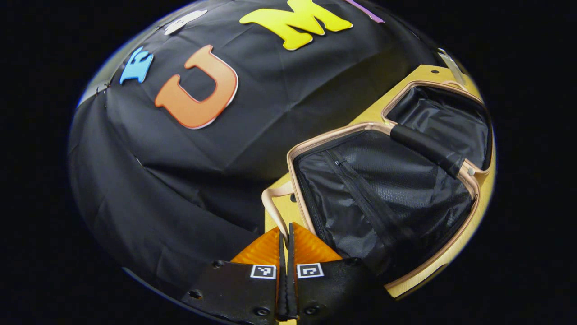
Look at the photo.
Q1. depth of pixel (190,146)
A1. 384 mm

Q2. Looking at this photo, what's the depth of the suitcase near (383,198)?
A2. 173 mm

Q3. Estimate how far from the lens pixel (216,124) is.
A3. 373 mm

Q4. Give me the depth of pixel (257,203).
A4. 536 mm

Q5. How far off is pixel (262,68) from whoever took this picture?
A5. 313 mm

Q6. Compute the norm of the vector from pixel (216,124) to the suitcase near (383,198).
A6. 450 mm

Q7. how far away is pixel (278,269) from the camera in this shot
A7. 63 mm

